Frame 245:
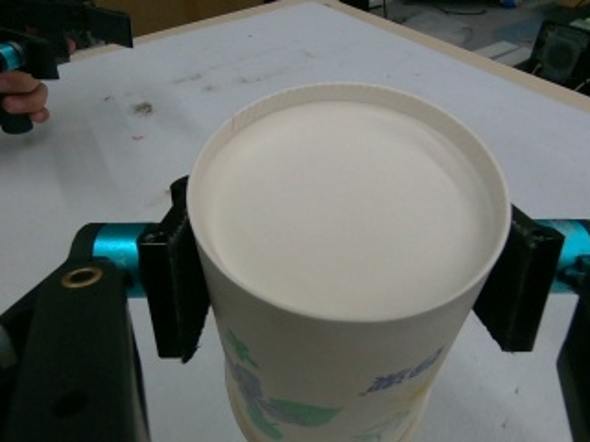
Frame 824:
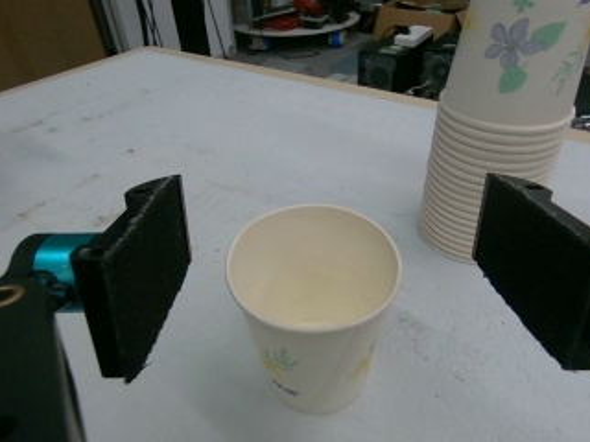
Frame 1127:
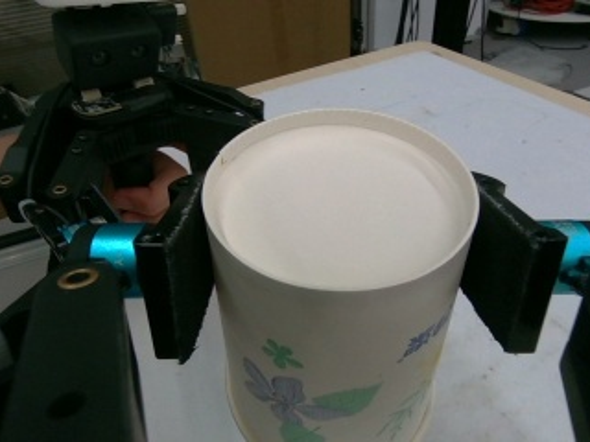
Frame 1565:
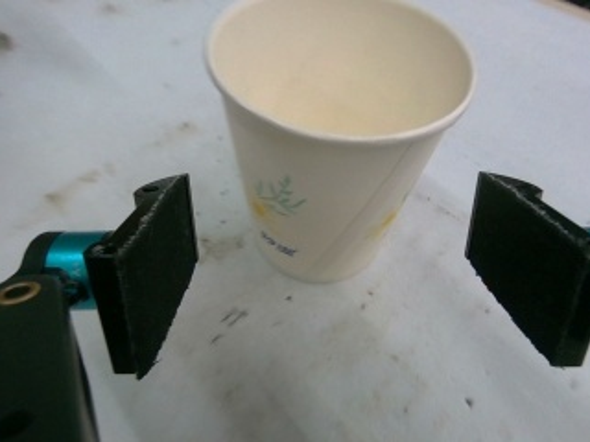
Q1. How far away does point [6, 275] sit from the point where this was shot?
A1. 150 mm

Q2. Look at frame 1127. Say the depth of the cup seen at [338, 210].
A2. 84 mm

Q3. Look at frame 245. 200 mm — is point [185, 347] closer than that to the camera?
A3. yes

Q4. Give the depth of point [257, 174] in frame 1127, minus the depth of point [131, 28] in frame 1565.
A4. -171 mm

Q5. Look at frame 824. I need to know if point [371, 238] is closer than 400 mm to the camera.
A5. yes

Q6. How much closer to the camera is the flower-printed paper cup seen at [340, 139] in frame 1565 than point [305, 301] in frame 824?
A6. 125 mm

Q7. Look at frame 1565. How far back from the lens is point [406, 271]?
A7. 157 mm

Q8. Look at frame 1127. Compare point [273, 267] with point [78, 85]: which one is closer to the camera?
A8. point [273, 267]

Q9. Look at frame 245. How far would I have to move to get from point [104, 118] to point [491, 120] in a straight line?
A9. 373 mm

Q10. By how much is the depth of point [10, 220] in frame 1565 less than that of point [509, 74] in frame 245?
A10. 266 mm

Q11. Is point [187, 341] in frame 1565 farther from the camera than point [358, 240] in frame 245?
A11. yes

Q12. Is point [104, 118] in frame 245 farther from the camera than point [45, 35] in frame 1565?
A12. yes

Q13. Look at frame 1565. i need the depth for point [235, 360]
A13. 134 mm

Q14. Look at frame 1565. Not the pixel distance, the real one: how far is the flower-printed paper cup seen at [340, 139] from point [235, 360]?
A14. 85 mm

